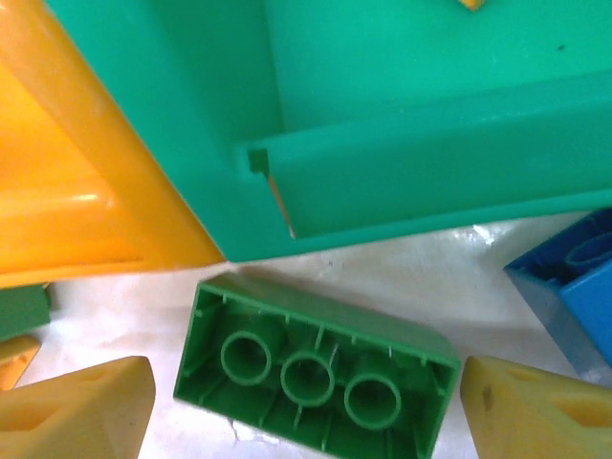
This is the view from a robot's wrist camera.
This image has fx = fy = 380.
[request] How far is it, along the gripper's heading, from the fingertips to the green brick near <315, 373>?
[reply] 1.0 cm.
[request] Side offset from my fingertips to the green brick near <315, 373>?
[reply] Right by 0.2 cm.
